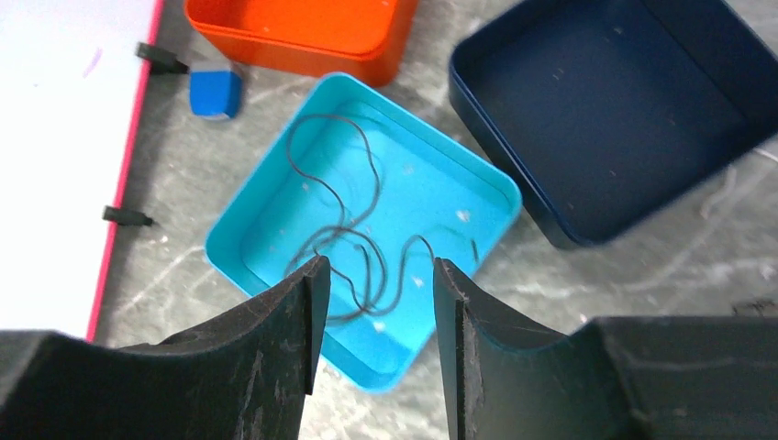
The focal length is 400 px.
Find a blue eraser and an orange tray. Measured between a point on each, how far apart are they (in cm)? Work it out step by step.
Blue eraser: pixel (215, 75), depth ≈ 36.6 cm
Orange tray: pixel (330, 25), depth ≈ 37.9 cm
Gap across the image ≈ 11.7 cm
Depth gap = 37.9 − 36.6 = 1.3 cm
Straight-line distance = √(gap across the image² + depth gap²) = √(11.7² + 1.3²) = 11.8 cm
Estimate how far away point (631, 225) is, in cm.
27.0
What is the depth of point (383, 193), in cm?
34.9
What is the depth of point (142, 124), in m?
0.40
